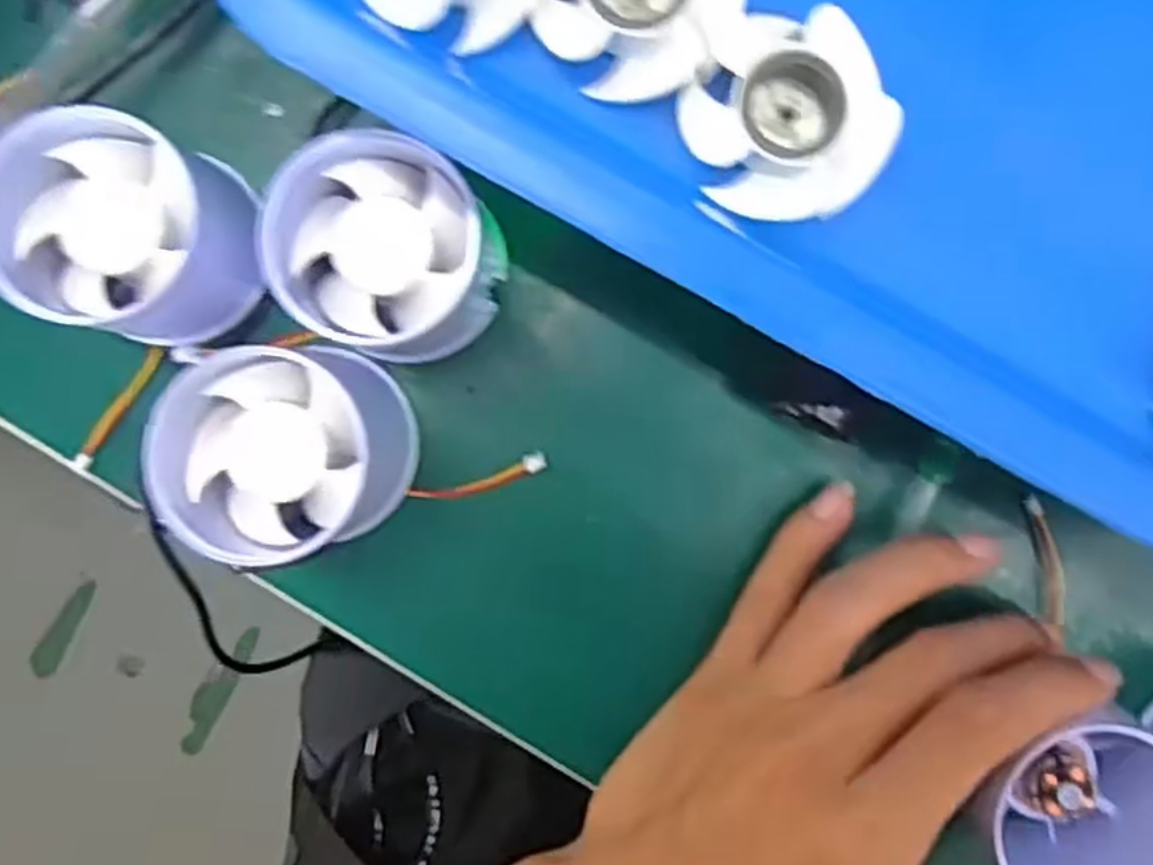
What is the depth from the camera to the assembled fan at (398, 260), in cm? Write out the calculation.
Edges: (257, 247), (505, 247)
Real size across the view: about 6.5 cm
Apparent size = 505 - 257 = 248 px
Focal length: about 950 px
Distance from the camera = focal length * real size / apparent size = 950 * 6.5 / 248 = 24.9 cm
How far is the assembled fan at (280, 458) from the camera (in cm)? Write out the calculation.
Edges: (139, 458), (419, 458)
Real size across the view: about 7.3 cm
Apparent size = 419 - 139 = 280 px
Distance from the camera = focal length * real size / apparent size = 950 * 7.3 / 280 = 24.8 cm
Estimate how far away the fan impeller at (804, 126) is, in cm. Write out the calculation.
Edges: (676, 113), (903, 113)
Real size across the view: about 4.9 cm
Apparent size = 903 - 676 = 227 px
Distance from the camera = focal length * real size / apparent size = 950 * 4.9 / 227 = 20.5 cm
